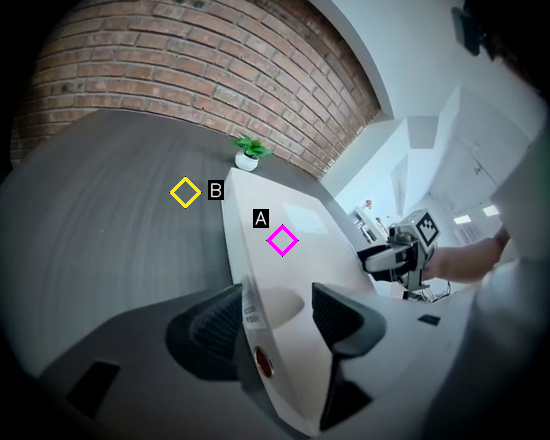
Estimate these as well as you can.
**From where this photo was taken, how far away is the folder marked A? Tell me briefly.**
The depth at the folder marked A is 0.125 m.

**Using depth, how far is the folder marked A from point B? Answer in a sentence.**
The estimated distance from point B to the folder marked A is 0.180 m.

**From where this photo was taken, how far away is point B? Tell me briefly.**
Measured from the camera, point B is 0.187 m away.

